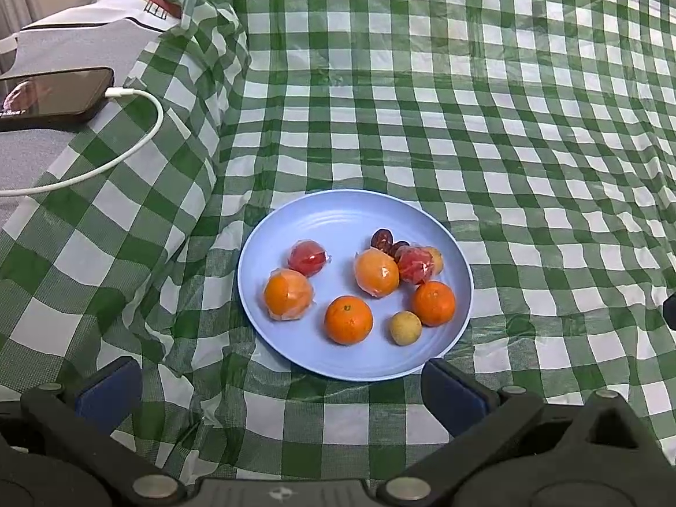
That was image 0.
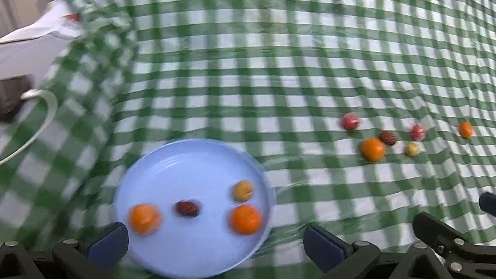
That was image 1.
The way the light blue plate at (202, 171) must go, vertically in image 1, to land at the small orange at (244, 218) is down.
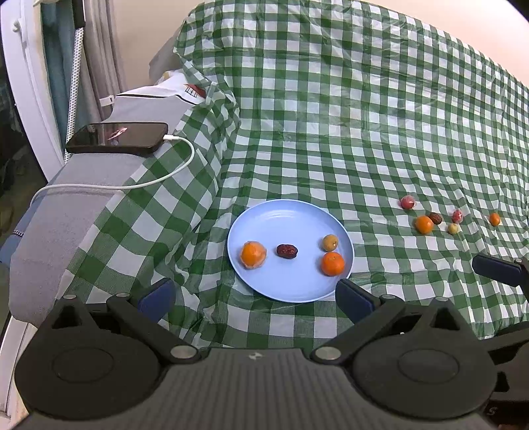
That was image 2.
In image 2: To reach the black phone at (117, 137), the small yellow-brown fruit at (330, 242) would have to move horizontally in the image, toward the left.
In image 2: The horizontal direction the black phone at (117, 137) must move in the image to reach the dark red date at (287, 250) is right.
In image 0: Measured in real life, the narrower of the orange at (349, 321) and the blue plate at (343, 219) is the orange.
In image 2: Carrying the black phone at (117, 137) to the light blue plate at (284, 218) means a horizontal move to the right in the frame.
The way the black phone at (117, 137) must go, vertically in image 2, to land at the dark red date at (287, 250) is down.
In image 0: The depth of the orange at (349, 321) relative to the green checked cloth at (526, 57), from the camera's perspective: closer.
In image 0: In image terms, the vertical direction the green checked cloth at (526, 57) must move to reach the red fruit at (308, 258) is down.
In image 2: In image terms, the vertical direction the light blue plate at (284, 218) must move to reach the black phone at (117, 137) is up.
